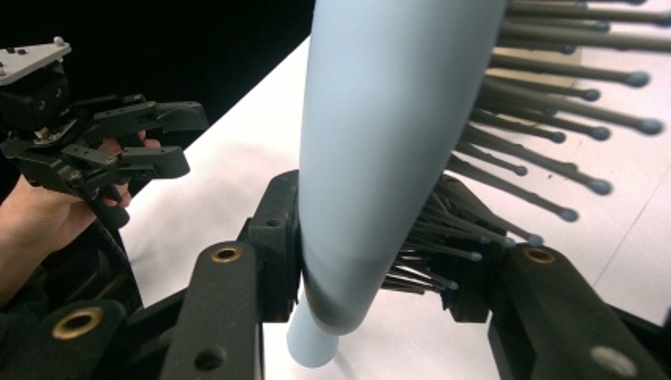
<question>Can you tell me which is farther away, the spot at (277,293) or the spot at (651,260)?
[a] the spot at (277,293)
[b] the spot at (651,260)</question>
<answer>b</answer>
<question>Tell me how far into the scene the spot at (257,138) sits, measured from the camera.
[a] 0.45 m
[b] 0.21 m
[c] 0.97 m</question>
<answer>a</answer>
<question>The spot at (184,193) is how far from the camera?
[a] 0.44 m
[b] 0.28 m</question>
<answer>a</answer>
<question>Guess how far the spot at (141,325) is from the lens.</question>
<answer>0.06 m</answer>
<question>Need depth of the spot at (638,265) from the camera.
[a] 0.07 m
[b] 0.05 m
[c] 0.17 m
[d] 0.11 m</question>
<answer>c</answer>
